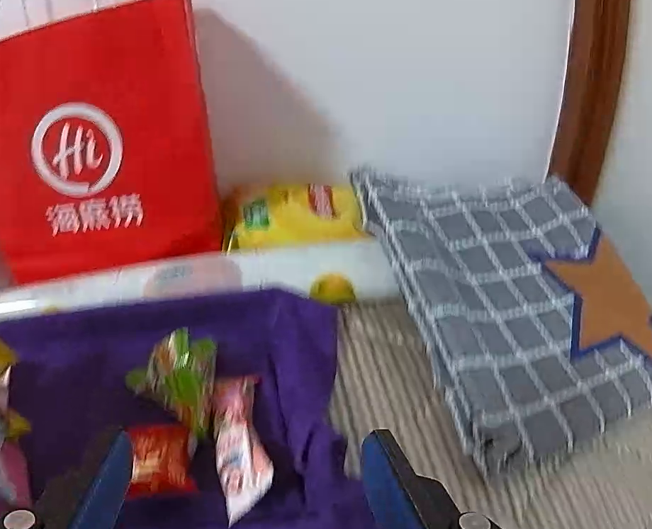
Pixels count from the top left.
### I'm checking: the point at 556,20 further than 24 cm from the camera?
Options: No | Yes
Yes

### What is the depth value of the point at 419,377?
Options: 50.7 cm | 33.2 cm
33.2 cm

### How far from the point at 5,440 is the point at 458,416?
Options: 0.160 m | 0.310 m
0.310 m

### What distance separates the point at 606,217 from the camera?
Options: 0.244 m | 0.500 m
0.500 m

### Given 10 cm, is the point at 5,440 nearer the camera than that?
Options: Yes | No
No

